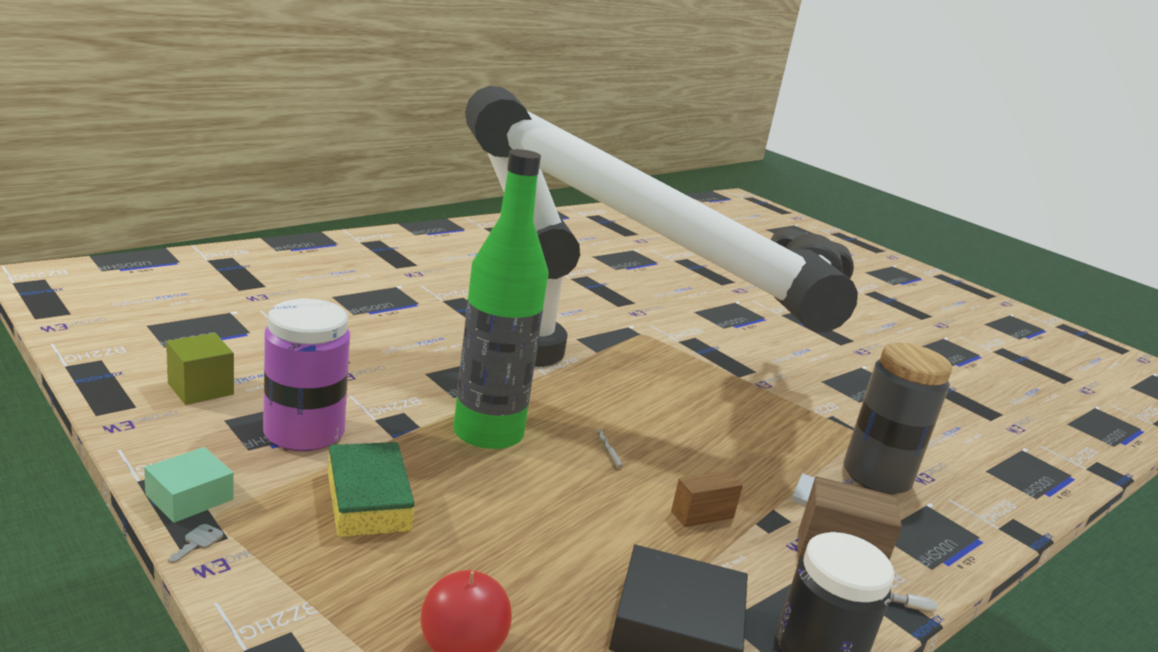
The block seen at (706, 498) lies at roughly 85.5 centimeters from the camera.
Between the spot at (118, 334) and the plug seen at (916, 601), the more distant from the lens is the spot at (118, 334).
Of the spot at (550, 59) and the spot at (917, 419), the one with the larger depth is the spot at (550, 59).
